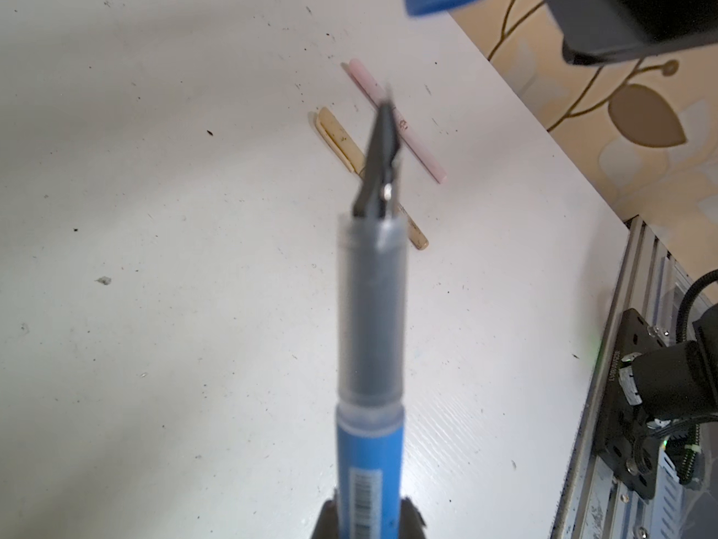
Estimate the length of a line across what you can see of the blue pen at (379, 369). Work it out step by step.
Physical size ~ 1.0 cm
Opposite edges: (338, 369), (403, 370)
Apparent size = sqrt((403 - 338)**2 + (370 - 369)**2) = 65 px
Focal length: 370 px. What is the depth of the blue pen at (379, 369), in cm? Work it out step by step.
Distance from the camera = focal length * physical size / apparent size = 370 * 1.0 / 65 = 5.7 cm
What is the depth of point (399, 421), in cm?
6.2
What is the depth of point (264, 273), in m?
0.240
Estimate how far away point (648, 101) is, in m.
0.498
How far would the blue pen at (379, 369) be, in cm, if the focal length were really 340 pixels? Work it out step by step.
Distance from the camera = focal length * physical size / apparent size = 340 * 1.0 / 65 = 5.2 cm
